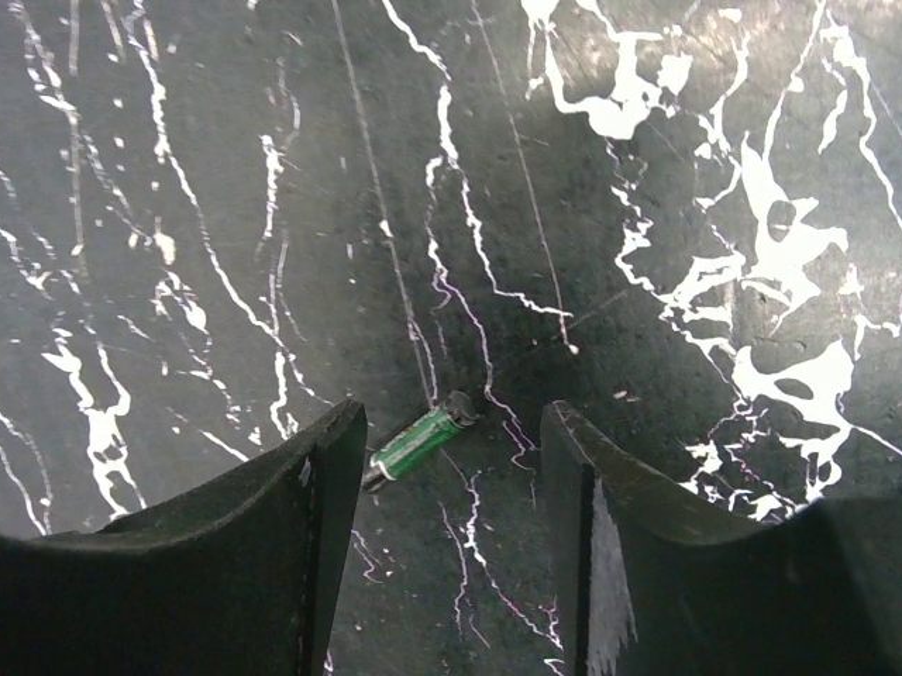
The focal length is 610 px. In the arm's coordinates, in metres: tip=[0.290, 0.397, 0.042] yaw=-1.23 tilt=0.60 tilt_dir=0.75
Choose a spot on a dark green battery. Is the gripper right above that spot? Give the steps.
Dark green battery: pixel (448, 418)
Spot straight below the gripper: (475, 379)
Gap right in the image ≈ -0.006 m
Gap up in the image ≈ -0.011 m
Image right, in the arm's axes = (cos(yaw), sin(yaw)) = (cos(-1.23), sin(-1.23)) = (0.334, -0.942)
Image up, in the arm's axes = (-sin(yaw), cos(yaw)) = (0.942, 0.334)
Move = gap right × image right + gap up × image up = -0.006 × (0.334, -0.942) + (-0.011) × (0.942, 0.334) = (-0.012, 0.002) m
New position = tip + move = (0.290, 0.397) + (-0.012, 0.002) = (0.278, 0.399) m
Distance to move = √((-0.012)² + 0.002²) = 0.012 m
Lined up (within 0.02 m)? 0.012 < 0.02, so yes
